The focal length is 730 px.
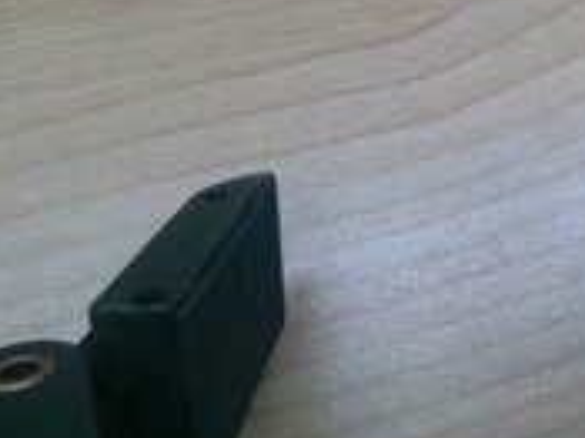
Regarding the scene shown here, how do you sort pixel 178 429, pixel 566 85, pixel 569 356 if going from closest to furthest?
pixel 178 429
pixel 569 356
pixel 566 85

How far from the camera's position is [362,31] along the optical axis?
136 millimetres

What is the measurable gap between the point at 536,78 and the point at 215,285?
78 mm

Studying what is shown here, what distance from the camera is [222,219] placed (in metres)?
0.08

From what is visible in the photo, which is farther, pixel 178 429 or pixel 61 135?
pixel 61 135

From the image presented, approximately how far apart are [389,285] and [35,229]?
0.192ft

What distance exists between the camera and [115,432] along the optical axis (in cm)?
7.2

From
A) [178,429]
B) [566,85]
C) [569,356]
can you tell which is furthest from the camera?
[566,85]

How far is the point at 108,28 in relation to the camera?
0.14 meters

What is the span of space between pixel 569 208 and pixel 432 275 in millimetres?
25

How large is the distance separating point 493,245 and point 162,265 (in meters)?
0.06

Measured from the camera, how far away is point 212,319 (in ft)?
0.25

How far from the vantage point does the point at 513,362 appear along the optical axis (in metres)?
0.10

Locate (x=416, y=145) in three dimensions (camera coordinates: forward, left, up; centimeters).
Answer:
(12.3, -2.1, 1.3)

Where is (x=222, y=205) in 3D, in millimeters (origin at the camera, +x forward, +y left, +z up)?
(88, 8, 2)

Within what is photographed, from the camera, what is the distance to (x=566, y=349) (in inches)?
4.08

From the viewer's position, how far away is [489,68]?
12.8cm

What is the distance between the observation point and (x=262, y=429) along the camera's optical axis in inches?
4.20

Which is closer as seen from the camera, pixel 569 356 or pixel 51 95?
pixel 569 356

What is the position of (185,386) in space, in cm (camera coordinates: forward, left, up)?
(7.0, 0.9, -1.5)

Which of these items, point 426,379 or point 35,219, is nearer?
point 426,379

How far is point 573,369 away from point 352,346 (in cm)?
3.3

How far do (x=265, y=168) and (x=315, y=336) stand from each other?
3.1 cm
